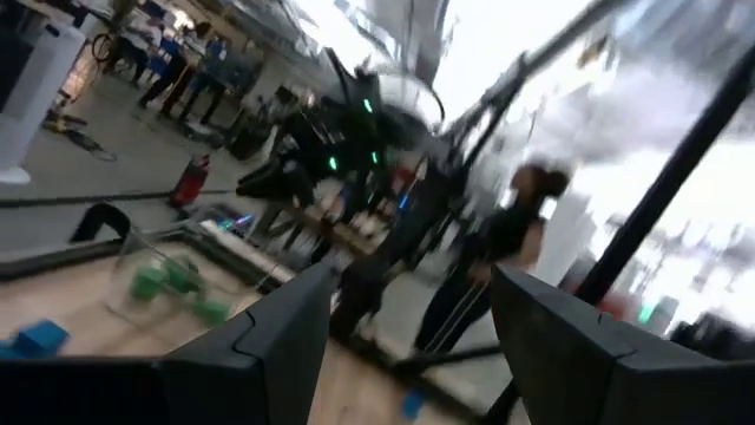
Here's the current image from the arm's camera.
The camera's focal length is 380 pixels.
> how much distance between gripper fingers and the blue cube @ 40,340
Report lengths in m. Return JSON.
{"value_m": 0.41}
